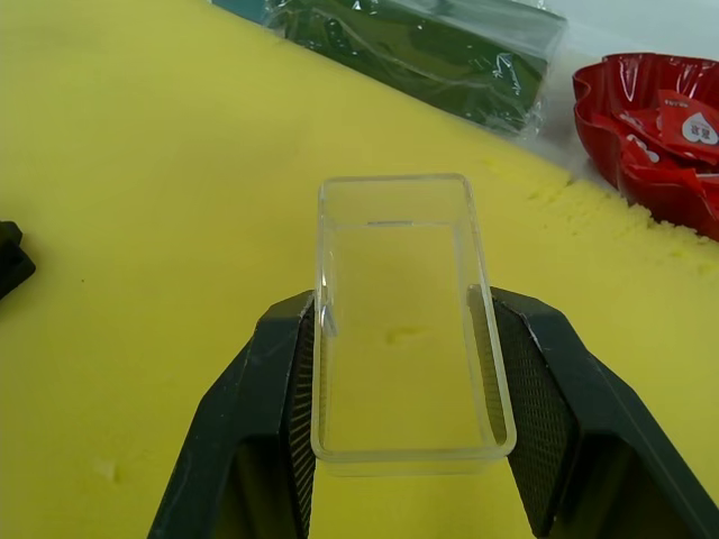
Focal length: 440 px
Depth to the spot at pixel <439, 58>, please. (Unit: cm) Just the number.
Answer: 32.7
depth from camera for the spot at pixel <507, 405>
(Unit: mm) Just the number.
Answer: 75
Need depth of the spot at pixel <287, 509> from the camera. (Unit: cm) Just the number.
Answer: 6.3
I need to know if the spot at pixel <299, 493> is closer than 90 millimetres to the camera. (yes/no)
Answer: yes
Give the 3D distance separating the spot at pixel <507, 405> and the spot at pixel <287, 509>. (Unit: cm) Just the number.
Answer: 3.9
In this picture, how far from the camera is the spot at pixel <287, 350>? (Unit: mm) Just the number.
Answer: 70
